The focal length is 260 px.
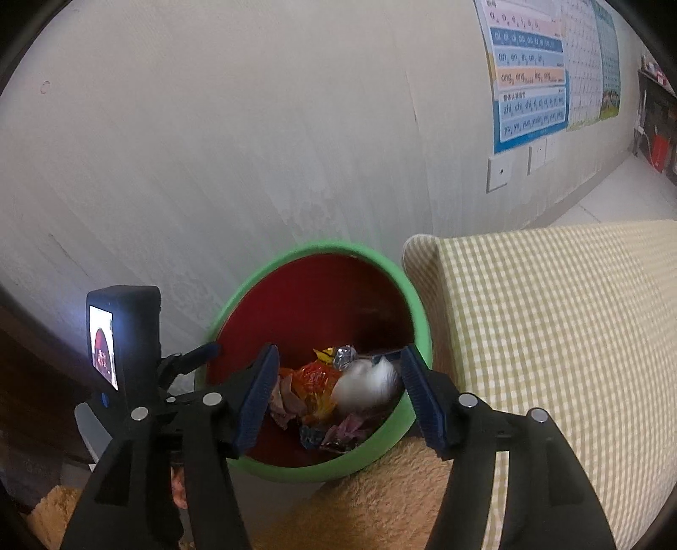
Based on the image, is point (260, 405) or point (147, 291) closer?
point (260, 405)

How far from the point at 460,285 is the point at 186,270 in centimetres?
39.1

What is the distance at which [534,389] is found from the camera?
154 millimetres

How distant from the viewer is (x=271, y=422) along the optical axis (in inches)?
11.99

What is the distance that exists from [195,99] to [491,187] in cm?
58.8

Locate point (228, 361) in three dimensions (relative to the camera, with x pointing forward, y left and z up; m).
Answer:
(0.288, 0.134, -0.092)

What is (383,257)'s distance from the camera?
23.9cm

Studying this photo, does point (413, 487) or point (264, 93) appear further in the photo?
point (264, 93)

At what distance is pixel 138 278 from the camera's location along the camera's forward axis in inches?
13.23

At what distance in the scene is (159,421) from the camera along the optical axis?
63 millimetres

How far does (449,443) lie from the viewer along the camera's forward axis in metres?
0.061

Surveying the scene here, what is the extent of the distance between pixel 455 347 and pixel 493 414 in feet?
0.479

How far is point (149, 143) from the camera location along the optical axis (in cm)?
22.1

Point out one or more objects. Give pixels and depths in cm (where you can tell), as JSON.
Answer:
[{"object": "checked yellow cushion", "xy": [549, 337], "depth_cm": 17.1}, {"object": "wall socket", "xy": [496, 173], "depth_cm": 46.3}, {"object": "blurred cup", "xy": [366, 382]}]

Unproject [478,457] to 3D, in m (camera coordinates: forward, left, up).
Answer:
(0.048, -0.036, -0.044)

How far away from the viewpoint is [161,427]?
0.200ft

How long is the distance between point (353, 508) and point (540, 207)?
2.975ft

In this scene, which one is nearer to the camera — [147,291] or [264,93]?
[147,291]
